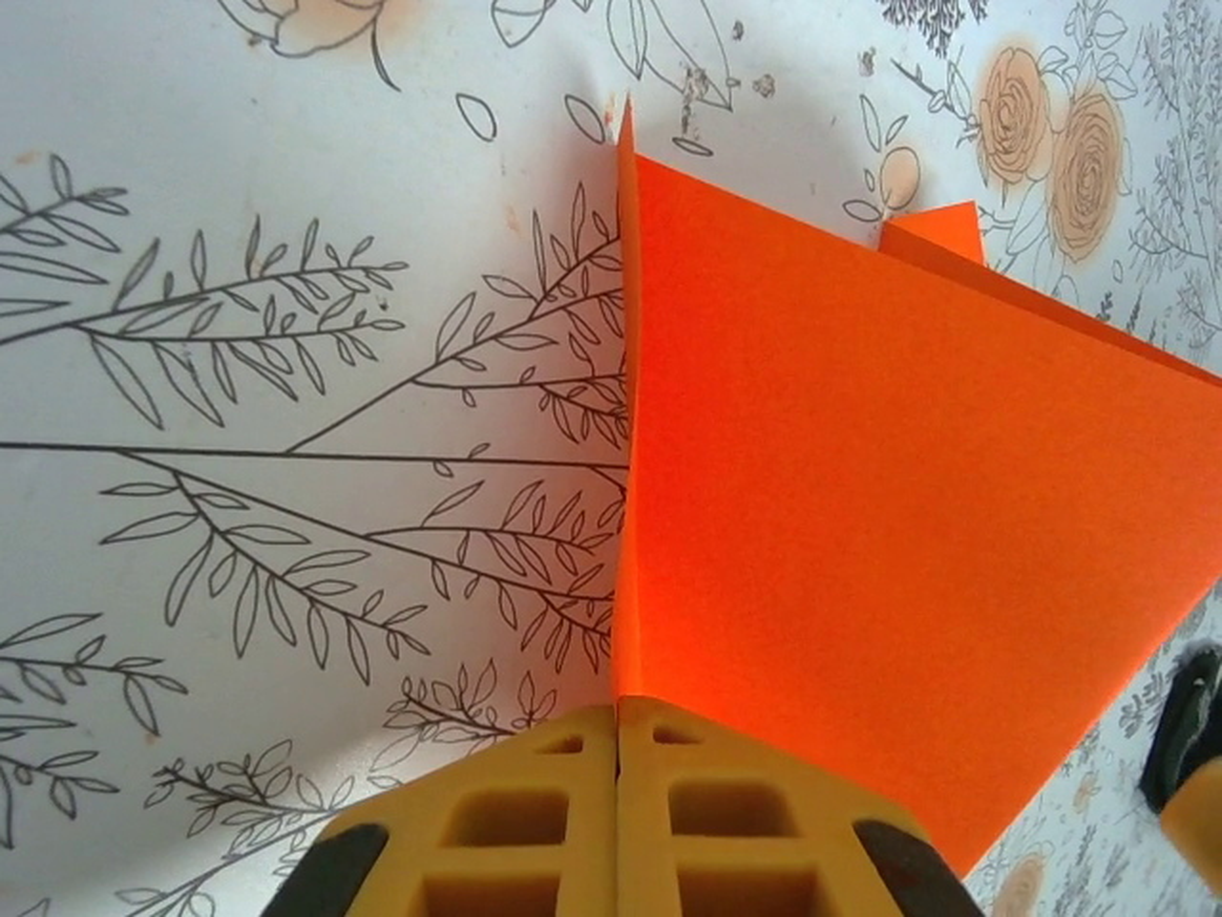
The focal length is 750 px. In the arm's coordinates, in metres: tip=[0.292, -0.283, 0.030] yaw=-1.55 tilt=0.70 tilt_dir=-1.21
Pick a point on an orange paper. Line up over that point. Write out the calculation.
Orange paper: at (927, 495)
Spot straight below the gripper: (529, 675)
Offset right in the image ≈ 0.051 m
Offset up in the image ≈ 0.025 m
Image right, in the arm's axes = (cos(yaw), sin(yaw)) = (cos(-1.55), sin(-1.55)) = (0.021, -1.000)
Image up, in the arm's axes = (-sin(yaw), cos(yaw)) = (1.000, 0.021)
Move = offset right × image right + offset up × image up = 0.051 × (0.021, -1.000) + 0.025 × (1.000, 0.021) = (0.026, -0.050) m
Target = tip + move = (0.292, -0.283) + (0.026, -0.050) = (0.318, -0.333) m
Length of the move = √(0.026² + (-0.050)²) = 0.056 m
Lined up already (within 0.02 m)? 0.056 ≥ 0.02, so no
